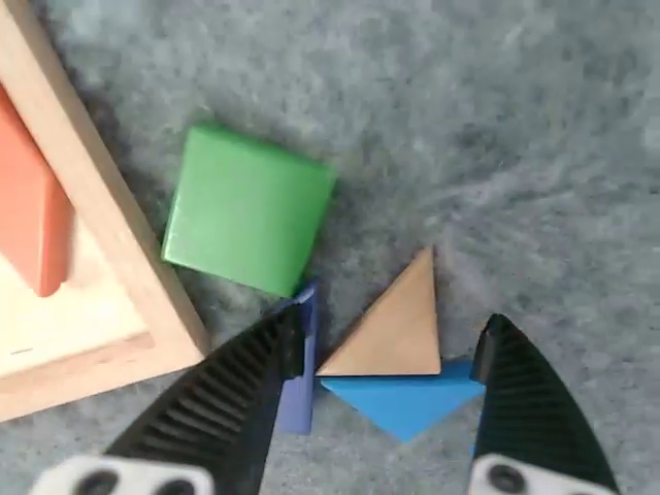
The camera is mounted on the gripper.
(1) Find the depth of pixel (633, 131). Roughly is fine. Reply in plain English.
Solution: Its depth is about 111 mm.
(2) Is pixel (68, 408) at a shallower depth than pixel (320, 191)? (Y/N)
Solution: N
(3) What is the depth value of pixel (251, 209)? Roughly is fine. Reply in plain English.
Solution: It's 117 mm away.
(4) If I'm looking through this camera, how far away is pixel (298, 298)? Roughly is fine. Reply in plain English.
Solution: 130 mm.
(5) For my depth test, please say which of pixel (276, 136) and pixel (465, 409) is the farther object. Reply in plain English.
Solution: Pixel (465, 409), by depth.
